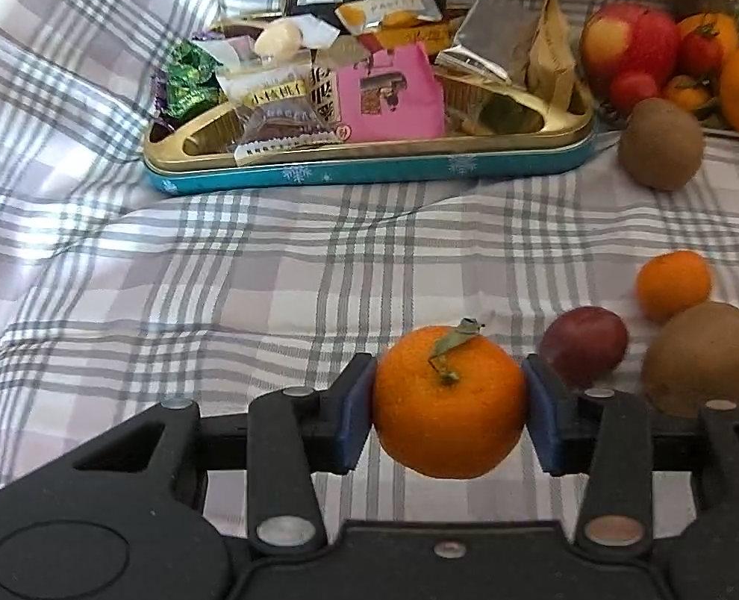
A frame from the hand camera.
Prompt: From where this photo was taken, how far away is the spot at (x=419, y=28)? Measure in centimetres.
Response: I'd say 36.9 centimeters.

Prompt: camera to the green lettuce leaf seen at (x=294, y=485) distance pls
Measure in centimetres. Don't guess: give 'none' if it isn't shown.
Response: none

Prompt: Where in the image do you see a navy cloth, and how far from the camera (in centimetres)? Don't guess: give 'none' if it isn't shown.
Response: none

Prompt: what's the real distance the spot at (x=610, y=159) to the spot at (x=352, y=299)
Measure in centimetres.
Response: They're about 19.0 centimeters apart.

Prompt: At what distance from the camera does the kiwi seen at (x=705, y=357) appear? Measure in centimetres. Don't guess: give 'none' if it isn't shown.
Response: It's roughly 19.8 centimeters from the lens.

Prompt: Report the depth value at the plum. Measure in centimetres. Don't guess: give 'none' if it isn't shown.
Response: 22.6 centimeters or so.

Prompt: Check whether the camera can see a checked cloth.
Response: yes

